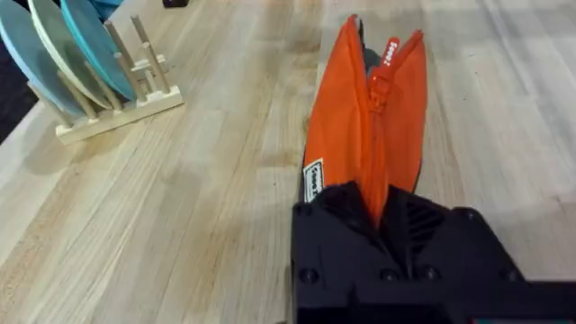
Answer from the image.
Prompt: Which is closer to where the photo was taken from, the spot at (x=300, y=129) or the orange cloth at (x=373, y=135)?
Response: the orange cloth at (x=373, y=135)

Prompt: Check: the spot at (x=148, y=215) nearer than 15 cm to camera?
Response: no

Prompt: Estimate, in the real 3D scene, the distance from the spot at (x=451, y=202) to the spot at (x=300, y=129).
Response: approx. 15.2 cm

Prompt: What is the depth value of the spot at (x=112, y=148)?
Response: approx. 32.6 cm

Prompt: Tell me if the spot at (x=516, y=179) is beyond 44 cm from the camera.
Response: no

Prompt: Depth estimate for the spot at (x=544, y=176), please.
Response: approx. 28.5 cm

